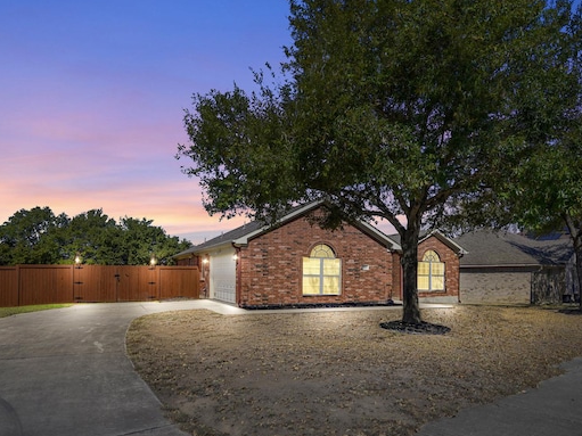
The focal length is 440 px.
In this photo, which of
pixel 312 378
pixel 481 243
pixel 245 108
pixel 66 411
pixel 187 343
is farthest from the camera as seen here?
pixel 481 243

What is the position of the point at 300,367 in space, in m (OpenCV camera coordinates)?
(0.18, 2.86, 8.38)

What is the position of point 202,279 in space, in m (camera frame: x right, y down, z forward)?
(-5.43, 3.78, 27.11)

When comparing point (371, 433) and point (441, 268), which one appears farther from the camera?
point (441, 268)

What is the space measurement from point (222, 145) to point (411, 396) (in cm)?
887

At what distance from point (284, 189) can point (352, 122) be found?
97.8 inches

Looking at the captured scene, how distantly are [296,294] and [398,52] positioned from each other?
511 inches

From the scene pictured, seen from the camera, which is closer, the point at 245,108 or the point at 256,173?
the point at 256,173

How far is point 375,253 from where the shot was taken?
23.2 metres

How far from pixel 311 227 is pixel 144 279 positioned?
35.9 feet

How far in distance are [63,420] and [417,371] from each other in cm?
578

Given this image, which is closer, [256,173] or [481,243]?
[256,173]

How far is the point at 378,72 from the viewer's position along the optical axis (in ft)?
36.1

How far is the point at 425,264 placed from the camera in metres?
26.4

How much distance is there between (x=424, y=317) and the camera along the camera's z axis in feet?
54.5

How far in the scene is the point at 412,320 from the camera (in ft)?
44.8

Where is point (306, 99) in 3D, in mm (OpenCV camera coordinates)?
(400, -2935, 10915)

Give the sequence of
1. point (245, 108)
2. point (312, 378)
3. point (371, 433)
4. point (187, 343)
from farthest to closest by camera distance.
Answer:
point (245, 108)
point (187, 343)
point (312, 378)
point (371, 433)

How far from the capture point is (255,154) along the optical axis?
11055 mm

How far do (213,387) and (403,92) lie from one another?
8.77 m

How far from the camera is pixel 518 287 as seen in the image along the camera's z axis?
2896 cm

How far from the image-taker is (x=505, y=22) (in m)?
10.1

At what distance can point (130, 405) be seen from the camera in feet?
20.5
